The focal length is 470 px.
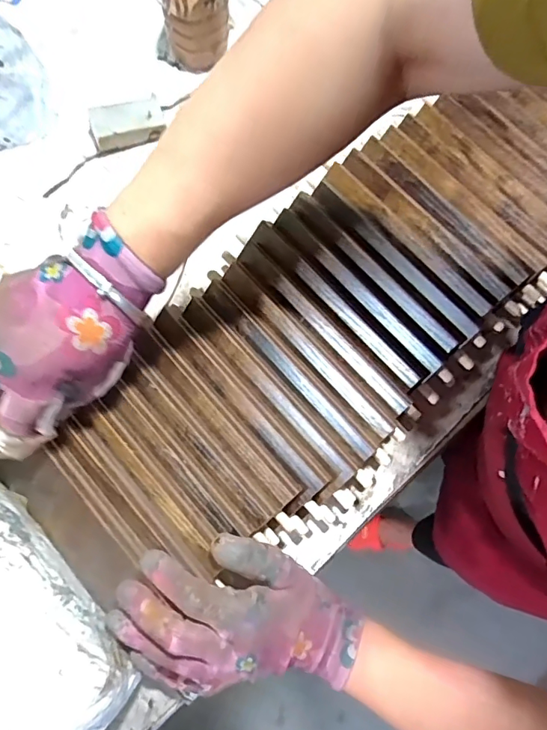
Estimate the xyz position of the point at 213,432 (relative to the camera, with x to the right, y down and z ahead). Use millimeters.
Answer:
(-45, 52, 347)

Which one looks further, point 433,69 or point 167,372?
point 167,372

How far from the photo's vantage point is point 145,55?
55.0 centimetres

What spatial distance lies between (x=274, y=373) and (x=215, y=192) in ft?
0.45

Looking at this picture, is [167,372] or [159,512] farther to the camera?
[167,372]

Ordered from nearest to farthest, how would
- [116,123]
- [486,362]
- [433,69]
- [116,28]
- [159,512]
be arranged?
[433,69], [159,512], [486,362], [116,123], [116,28]

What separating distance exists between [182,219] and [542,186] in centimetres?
33.5

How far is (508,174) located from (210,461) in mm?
360

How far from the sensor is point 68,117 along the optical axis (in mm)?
508

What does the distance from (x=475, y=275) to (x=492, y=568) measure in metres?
0.36

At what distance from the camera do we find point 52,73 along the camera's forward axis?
1.706ft

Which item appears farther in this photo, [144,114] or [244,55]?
[144,114]

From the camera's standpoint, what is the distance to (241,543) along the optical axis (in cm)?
30.2

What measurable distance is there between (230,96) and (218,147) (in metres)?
0.03

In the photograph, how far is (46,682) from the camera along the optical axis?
239 mm

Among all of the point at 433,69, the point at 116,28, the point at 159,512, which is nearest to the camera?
the point at 433,69

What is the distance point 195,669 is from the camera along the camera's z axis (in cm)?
28.7

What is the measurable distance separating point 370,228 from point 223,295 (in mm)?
142

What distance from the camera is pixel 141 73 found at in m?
0.53

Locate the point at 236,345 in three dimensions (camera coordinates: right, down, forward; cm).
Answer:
(-2.9, -1.3, 36.9)

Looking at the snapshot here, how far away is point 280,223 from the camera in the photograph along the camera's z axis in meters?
0.42

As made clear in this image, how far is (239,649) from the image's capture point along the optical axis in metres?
0.29

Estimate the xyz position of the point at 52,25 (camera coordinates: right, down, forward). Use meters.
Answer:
(-0.233, -0.351, 0.537)
